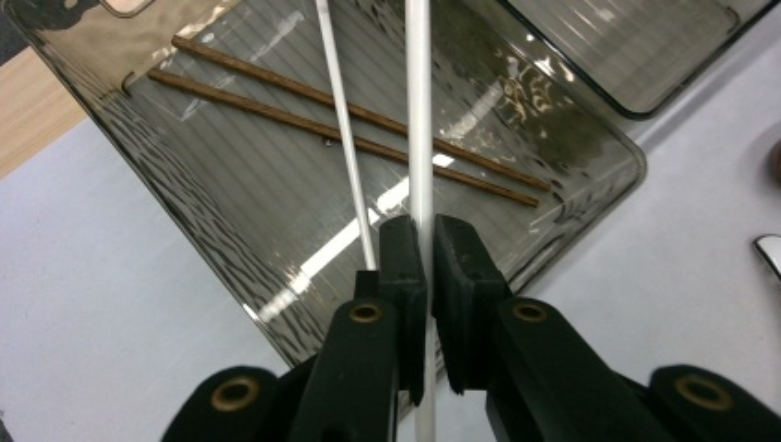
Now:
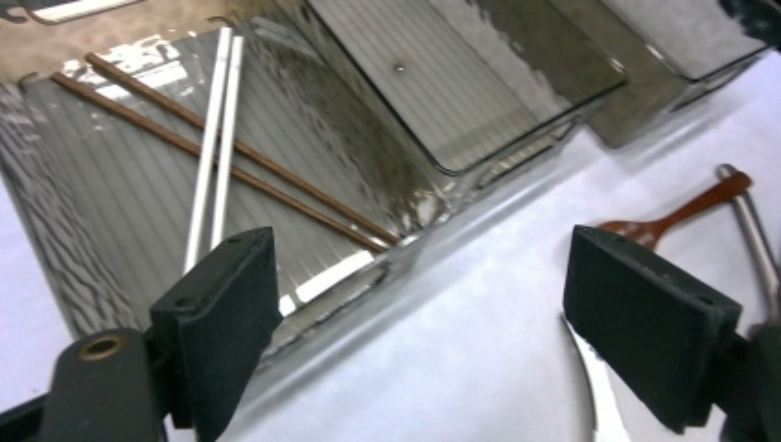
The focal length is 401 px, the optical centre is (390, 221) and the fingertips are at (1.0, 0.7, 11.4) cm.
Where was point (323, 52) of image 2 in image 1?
out of view
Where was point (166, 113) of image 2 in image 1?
[267, 87]
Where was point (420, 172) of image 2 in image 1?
[593, 114]
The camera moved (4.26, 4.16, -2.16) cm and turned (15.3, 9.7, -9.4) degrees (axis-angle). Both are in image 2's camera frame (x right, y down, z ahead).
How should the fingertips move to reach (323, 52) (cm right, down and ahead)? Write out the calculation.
In image 1: out of view, so can't triangulate
Depth ~ 24.0 cm
Right of the camera = (x - centre x) * depth / focal length = (323 - 390) * 24.0 / 401 = -4.0 cm
Down from the camera = (y - centre y) * depth / focal length = (52 - 221) * 24.0 / 401 = -10.1 cm
Offset = (right, down, depth) - fingertips = (-4.0, -10.1, 24.0) - (1.0, 0.7, 11.4) = (-5.0, -10.8, 12.6) cm
Is that point where the fingertips would close? no
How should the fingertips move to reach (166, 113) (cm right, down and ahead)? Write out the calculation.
In image 1: (267, 87)
Lens distortion: small
Corrected for the turn = (267, 87) rotated by (-15.3, -9.7, 9.4) degrees = (213, 170)
Shift in y = 170 - 113 = 57 px
Pixels from centre = 170 - 221 = -51 px
Depth = (focal length * move down - pixels from centre * move ahead) / shift = (401 * 4.16 - (-51) * (-2.16)) / 57 = (1668.16 - 110.16) / 57 = 1558 / 57 = 27.3 cm
Right of the camera ~ -15.3 cm
Down from the camera ~ -7.5 cm
Offset = (right, down, depth) - fingertips = (-15.3, -7.5, 27.3) - (1.0, 0.7, 11.4) = (-16.3, -8.2, 15.9) cm
Is that point where the fingertips would close? no
